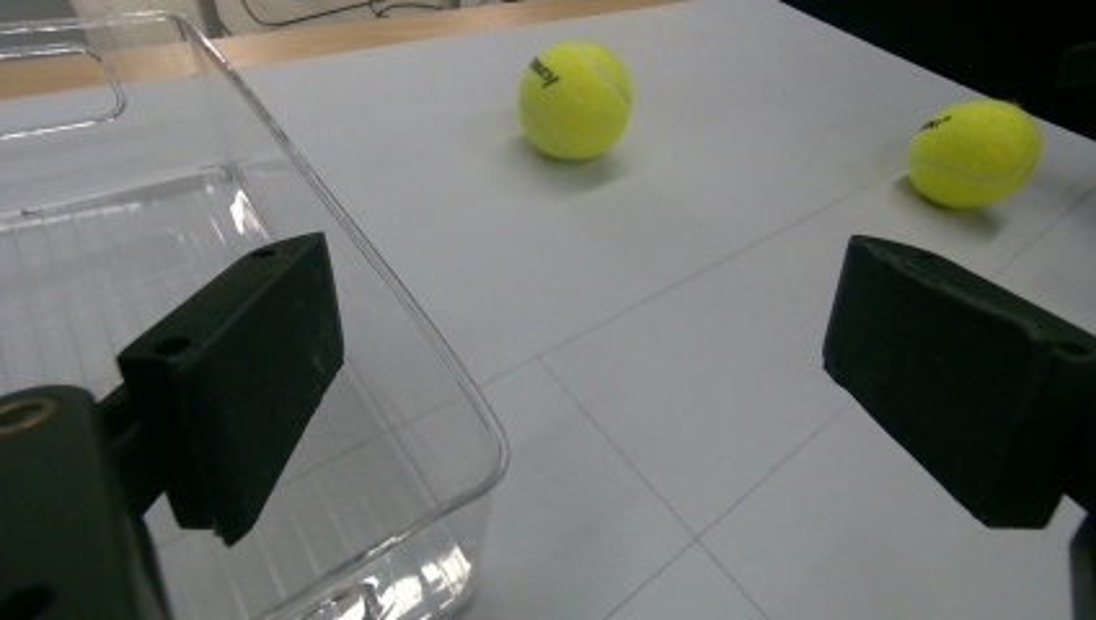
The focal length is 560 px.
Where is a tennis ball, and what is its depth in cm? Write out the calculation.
Location: (577, 83)
Endpoints: (575, 42), (575, 158)
Size in pixels = 158 - 42 = 116 px
Actual size ≈ 6.1 cm
Depth = focal length * actual size / size in pixels = 560 * 6.1 / 116 = 29.4 cm
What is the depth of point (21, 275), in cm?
21.7
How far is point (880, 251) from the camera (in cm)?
8.3
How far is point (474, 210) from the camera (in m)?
0.293
